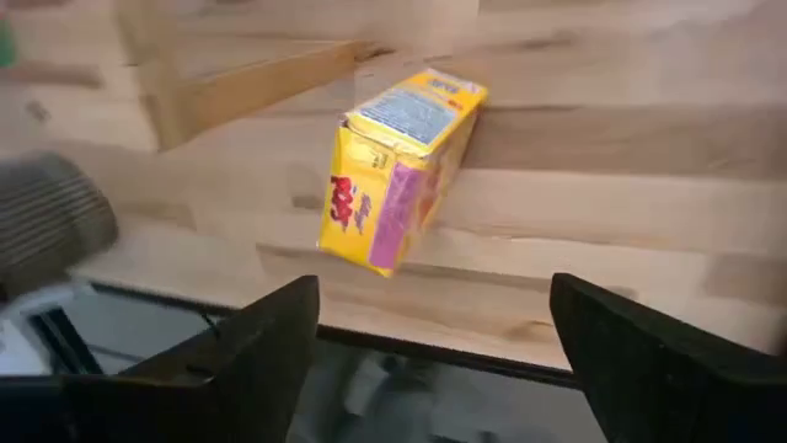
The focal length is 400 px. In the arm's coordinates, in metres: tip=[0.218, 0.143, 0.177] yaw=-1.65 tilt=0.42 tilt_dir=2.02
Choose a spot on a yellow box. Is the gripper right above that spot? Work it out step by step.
Yellow box: at (400, 166)
Where the gripper would land: (521, 106)
Error right in the image ≈ -0.035 m
Error up in the image ≈ 0.005 m (measured parallel to the ground, though from here the point appears below the landing spot)
Image right, in the arm's axes = (cos(yaw), sin(yaw)) = (cos(-1.65), sin(-1.65)) = (-0.079, -0.997)
Image up, in the arm's axes = (-sin(yaw), cos(yaw)) = (0.997, -0.079)
Move = error right × image right + error up × image up = -0.035 × (-0.079, -0.997) + 0.005 × (0.997, -0.079) = (0.008, 0.035) m
Goal = tip + move = (0.218, 0.143) + (0.008, 0.035) = (0.226, 0.178) m
Length of the move = √(0.008² + 0.035²) = 0.036 m
Lined up (within 0.02 m)? 0.036 ≥ 0.02, so no
